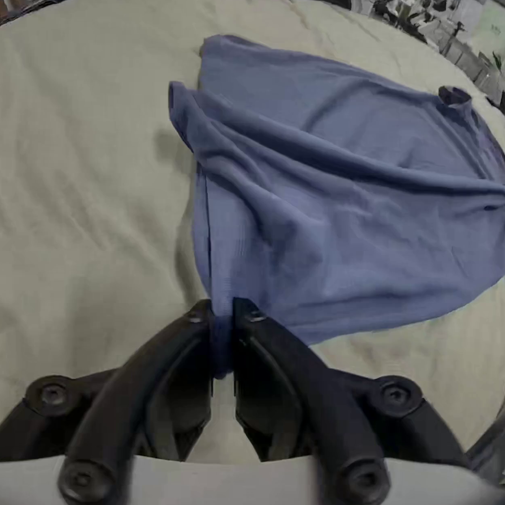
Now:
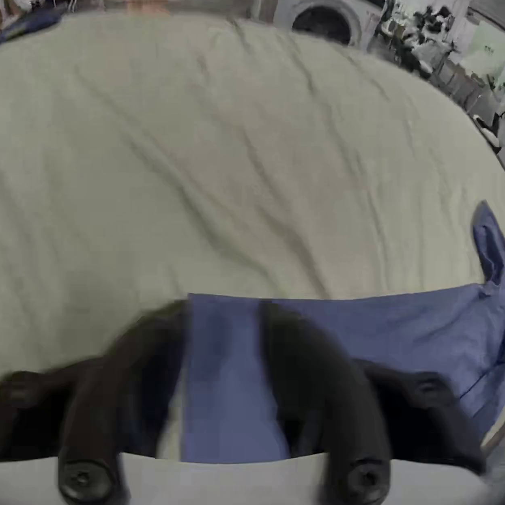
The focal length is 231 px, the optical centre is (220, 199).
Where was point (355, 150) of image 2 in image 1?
[341, 57]
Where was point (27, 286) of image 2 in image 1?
[64, 116]
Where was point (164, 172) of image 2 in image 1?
[183, 52]
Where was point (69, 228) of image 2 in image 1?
[108, 80]
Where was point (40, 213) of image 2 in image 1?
[83, 77]
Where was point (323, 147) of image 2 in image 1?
[311, 51]
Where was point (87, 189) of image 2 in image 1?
[123, 62]
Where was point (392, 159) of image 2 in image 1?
[376, 69]
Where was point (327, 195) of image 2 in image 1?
[314, 73]
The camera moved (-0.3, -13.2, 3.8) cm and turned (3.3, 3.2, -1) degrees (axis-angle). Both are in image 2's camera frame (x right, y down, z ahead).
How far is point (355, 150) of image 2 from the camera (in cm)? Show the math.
In image 1: (341, 57)
Lens distortion: too large to triangulate
Depth by eye ≈ 25.8 cm
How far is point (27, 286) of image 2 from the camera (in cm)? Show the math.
In image 1: (64, 116)
Lens distortion: too large to triangulate
Depth by eye ≈ 12.5 cm
